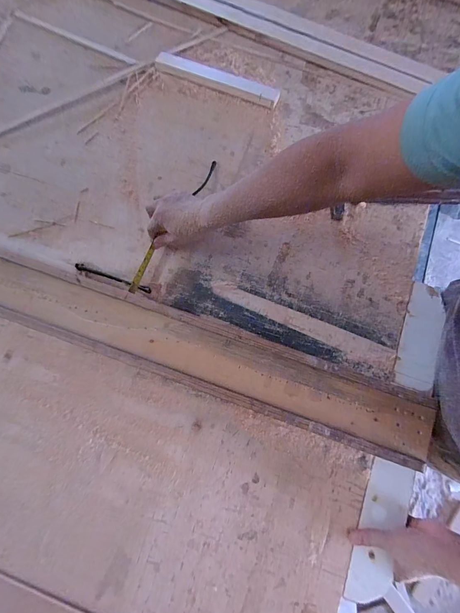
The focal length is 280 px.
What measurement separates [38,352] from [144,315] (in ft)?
0.72

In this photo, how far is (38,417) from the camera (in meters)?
0.54

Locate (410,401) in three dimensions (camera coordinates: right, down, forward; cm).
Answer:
(30.9, 16.3, 46.9)

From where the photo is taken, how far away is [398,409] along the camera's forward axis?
47.2 cm

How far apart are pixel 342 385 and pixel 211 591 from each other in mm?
401

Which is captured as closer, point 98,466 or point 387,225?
point 98,466

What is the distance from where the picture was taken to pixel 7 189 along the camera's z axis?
0.62 meters

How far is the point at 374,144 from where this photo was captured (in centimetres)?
30.3

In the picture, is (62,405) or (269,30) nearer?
(62,405)

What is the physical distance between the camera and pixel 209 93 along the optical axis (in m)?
0.64

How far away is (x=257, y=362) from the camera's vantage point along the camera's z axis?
1.666 ft

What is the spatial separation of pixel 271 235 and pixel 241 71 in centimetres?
39.5

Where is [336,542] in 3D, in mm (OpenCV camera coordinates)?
(178, 396, 462)

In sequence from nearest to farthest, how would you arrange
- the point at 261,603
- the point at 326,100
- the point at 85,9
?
the point at 261,603, the point at 326,100, the point at 85,9

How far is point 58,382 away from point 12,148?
0.53 metres

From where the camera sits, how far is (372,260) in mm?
549

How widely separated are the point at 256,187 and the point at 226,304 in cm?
23.0

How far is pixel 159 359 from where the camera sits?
51.8cm

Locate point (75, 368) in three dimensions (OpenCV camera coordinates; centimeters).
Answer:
(-29.4, 11.7, 54.3)

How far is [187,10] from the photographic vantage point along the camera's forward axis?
67.0 centimetres

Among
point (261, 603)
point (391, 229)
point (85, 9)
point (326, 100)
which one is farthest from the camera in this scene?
point (85, 9)

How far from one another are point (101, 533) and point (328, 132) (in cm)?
69.6
